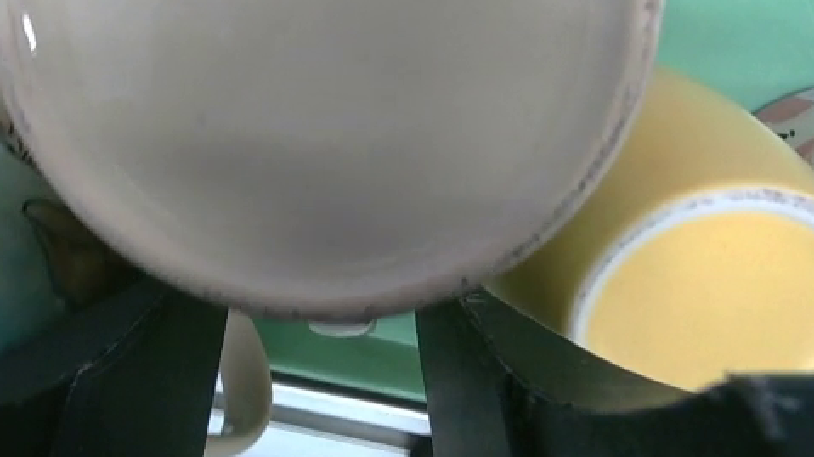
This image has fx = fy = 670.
- Would moving right or moving left take the gripper away from the cream handle?
- right
- From the camera's view, does the cream handle sit to the right or to the left of the green tray at x=775, y=12?
- left
- Which way, up or down in the image, would the cream handle have to slide to end up at the green tray at x=775, y=12?
- up
